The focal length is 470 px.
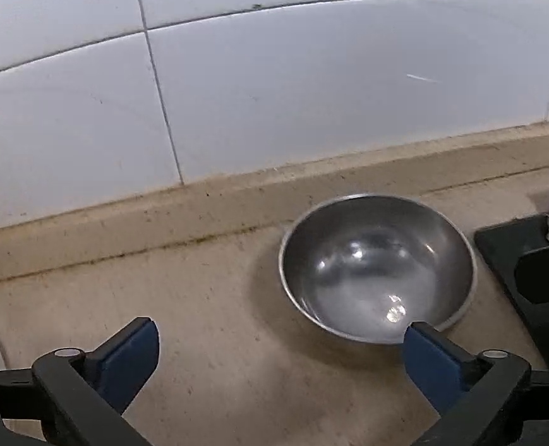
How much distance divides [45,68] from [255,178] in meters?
0.17

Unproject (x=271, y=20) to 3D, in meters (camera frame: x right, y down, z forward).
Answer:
(-0.002, -0.127, 0.277)

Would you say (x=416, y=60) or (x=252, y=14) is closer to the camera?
(x=252, y=14)

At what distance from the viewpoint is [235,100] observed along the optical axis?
311 mm

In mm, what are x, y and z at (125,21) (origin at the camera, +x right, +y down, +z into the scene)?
(-91, -122, 258)

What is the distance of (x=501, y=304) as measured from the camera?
0.29 meters

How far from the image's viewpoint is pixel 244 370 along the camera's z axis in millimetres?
280

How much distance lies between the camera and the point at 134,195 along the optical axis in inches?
13.55

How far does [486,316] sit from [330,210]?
129 mm

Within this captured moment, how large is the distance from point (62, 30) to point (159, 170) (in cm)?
12.5

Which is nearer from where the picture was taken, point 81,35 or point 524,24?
point 81,35

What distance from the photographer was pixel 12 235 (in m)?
0.33

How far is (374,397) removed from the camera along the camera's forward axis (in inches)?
10.20

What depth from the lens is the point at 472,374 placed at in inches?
3.99

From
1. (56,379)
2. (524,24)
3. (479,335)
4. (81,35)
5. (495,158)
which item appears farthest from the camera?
(495,158)

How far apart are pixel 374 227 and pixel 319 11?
0.14 m

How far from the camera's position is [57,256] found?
13.58 inches
